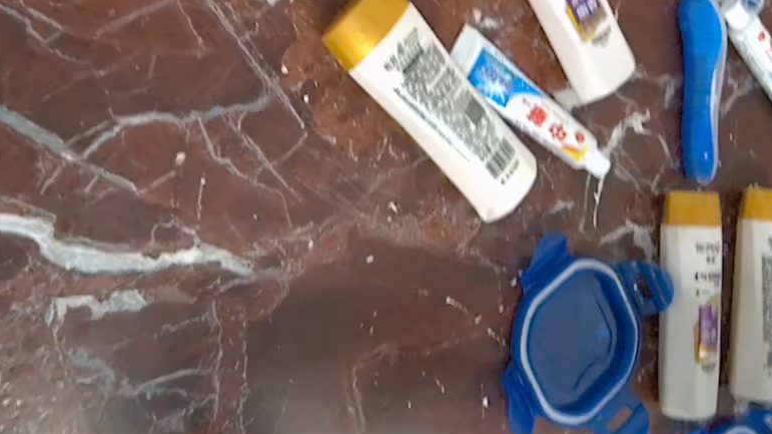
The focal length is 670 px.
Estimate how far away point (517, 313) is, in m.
0.35
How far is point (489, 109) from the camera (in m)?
0.32
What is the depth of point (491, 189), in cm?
32.0
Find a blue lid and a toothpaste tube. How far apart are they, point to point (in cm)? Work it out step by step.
Blue lid: at (582, 299), depth ~ 37.2 cm
Toothpaste tube: at (542, 119), depth ~ 34.5 cm
Difference across the image ~ 9.6 cm
Depth difference = 37.2 - 34.5 = 2.7 cm
Straight-line distance = sqrt(difference across the image**2 + depth difference**2) = sqrt(9.6**2 + 2.7**2) = 10.0 cm
